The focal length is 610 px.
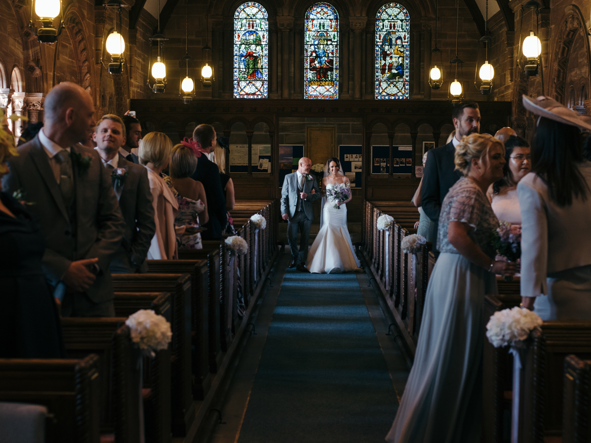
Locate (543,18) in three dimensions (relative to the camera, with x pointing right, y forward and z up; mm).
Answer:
(4222, 10428, 3455)

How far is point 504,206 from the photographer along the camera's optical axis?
11.2 ft

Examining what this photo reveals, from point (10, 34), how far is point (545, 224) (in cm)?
780

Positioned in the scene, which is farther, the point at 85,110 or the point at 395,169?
the point at 395,169

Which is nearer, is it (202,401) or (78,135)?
(78,135)

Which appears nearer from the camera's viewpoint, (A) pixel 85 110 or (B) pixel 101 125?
(A) pixel 85 110

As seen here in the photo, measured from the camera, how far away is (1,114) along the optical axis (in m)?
1.91

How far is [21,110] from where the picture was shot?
8.47 meters

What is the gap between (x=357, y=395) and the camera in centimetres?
389

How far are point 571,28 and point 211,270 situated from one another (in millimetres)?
8046

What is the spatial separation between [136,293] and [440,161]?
201cm

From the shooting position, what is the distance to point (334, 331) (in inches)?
218

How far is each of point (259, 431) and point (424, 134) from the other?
39.2 feet

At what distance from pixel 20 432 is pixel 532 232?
1685 millimetres

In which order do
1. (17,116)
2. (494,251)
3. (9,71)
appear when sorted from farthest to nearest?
(9,71) > (494,251) > (17,116)

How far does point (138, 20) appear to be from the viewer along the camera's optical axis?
12.5m

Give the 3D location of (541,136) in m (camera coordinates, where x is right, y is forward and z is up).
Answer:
(0.86, 2.15, 0.30)

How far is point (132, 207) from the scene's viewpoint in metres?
3.13

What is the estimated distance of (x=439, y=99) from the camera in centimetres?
1313

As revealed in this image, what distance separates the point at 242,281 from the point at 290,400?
203 cm

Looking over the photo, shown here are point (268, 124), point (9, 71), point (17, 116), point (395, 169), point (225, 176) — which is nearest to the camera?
point (17, 116)

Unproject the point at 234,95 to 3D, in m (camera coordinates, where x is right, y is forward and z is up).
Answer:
(-1.44, 14.37, 2.97)

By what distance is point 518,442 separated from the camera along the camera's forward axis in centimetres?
224
